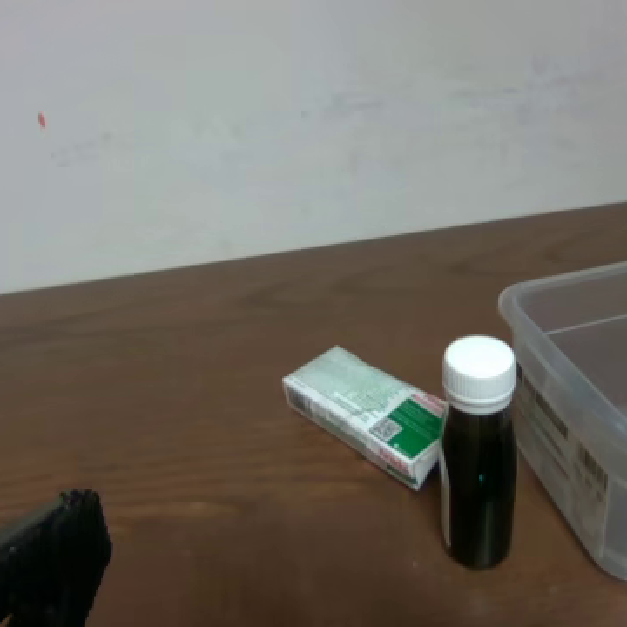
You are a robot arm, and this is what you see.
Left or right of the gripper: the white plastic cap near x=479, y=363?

right

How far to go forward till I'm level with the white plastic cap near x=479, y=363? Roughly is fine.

5in

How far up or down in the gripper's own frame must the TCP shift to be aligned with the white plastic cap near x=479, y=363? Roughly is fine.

2in down

